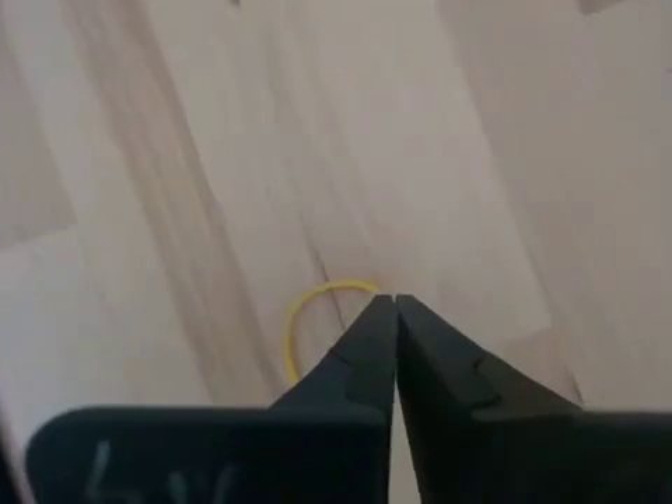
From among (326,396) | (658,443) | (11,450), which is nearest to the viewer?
(658,443)

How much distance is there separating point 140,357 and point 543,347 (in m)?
0.134

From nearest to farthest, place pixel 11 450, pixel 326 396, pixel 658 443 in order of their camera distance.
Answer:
1. pixel 658 443
2. pixel 326 396
3. pixel 11 450

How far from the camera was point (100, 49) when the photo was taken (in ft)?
0.504

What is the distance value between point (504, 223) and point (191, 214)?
0.105 meters

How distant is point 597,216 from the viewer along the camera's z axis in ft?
0.500

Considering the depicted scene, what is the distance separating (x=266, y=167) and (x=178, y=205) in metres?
0.032

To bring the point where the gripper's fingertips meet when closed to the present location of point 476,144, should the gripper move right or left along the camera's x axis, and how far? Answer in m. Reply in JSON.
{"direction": "right", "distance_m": 0.034}

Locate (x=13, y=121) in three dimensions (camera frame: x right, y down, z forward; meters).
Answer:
(-0.108, -0.044, 0.153)

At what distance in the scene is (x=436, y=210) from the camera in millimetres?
152

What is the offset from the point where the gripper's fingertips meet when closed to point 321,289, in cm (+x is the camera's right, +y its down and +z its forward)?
(-1.8, -0.6, 4.3)

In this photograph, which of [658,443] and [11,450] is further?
[11,450]

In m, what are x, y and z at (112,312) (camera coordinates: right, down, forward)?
(-0.074, 0.020, 0.151)

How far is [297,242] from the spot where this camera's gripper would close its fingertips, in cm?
5.5

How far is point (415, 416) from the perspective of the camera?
8.4cm

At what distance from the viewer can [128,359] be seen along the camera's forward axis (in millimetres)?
151

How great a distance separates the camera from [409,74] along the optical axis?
15.4cm

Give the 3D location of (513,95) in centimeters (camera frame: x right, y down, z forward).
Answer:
(6.1, -5.3, 15.4)

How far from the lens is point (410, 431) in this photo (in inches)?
3.46

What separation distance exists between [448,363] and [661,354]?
4.86 inches

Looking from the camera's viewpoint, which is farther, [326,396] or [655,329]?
[655,329]

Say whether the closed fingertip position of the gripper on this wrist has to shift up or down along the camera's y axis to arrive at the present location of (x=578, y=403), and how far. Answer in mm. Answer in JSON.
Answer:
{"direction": "down", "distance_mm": 33}

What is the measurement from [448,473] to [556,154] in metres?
0.124

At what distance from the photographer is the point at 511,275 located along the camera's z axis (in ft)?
0.498

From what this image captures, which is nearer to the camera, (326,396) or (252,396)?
(326,396)

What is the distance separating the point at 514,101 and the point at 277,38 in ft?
0.274

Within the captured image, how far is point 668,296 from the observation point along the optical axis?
152 mm
